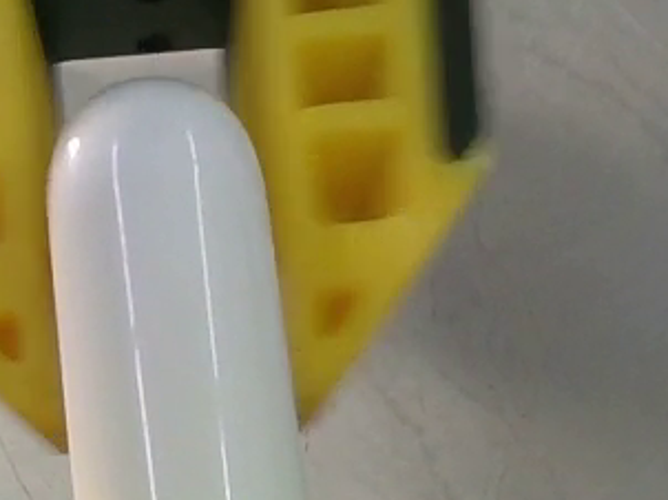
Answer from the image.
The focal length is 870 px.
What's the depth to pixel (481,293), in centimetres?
39.9 centimetres.
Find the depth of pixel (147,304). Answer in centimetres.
7.4 centimetres.
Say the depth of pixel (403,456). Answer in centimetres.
35.6 centimetres.
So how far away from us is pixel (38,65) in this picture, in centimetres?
10.1 centimetres.
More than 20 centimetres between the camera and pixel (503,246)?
Yes.
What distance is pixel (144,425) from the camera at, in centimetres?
7.3 centimetres.
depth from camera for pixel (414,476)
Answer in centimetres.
35.2 centimetres.
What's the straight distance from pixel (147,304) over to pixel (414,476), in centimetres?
29.4 centimetres.
